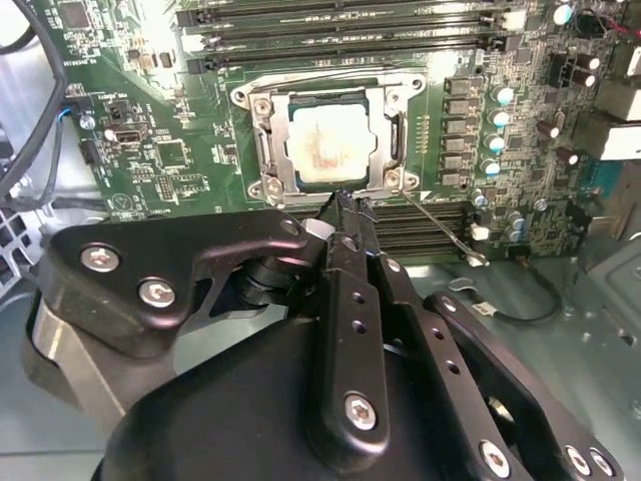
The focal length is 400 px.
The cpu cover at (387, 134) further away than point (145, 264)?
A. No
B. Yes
B. Yes
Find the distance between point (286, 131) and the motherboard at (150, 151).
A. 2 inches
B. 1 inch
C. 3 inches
C. 3 inches
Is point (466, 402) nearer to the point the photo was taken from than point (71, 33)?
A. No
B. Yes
B. Yes
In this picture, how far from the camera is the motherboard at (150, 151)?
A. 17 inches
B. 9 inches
B. 9 inches
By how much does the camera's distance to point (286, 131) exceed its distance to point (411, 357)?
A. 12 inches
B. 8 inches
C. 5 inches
C. 5 inches
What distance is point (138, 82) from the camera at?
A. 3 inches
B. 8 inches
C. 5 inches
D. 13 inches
B. 8 inches
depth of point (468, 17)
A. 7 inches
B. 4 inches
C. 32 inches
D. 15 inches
A. 7 inches
